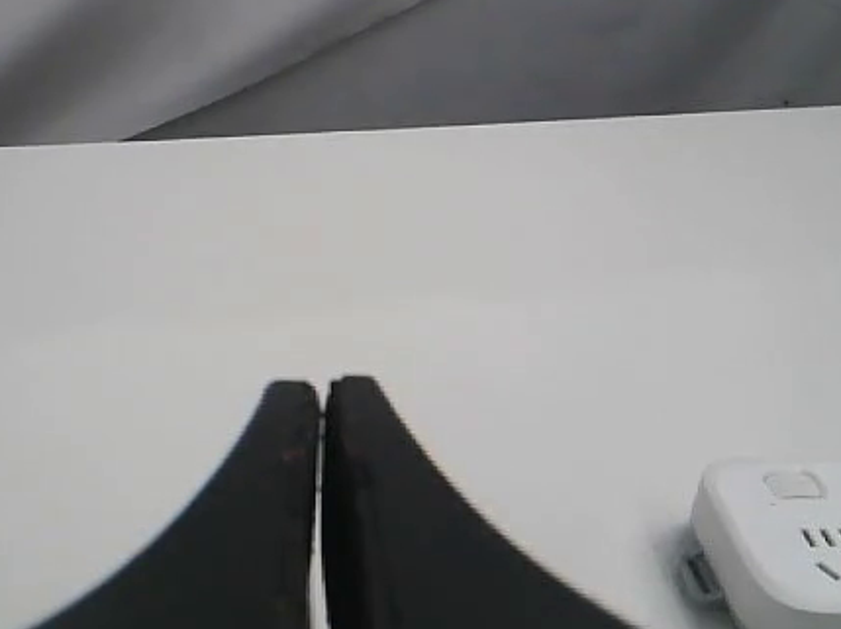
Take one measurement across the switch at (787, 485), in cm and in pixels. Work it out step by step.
True size: about 1.9 cm
Endpoints: (767, 485), (822, 485)
Apparent size = 822 - 767 = 55 px
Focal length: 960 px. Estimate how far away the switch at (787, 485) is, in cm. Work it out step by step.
Distance from the camera = focal length * true size / apparent size = 960 * 1.9 / 55 = 33.2 cm
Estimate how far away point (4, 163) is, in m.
0.68
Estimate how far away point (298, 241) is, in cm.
56.9
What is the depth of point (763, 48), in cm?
111.2
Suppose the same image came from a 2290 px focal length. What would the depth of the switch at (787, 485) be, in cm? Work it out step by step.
Distance from the camera = focal length * true size / apparent size = 2290 * 1.9 / 55 = 79.1 cm
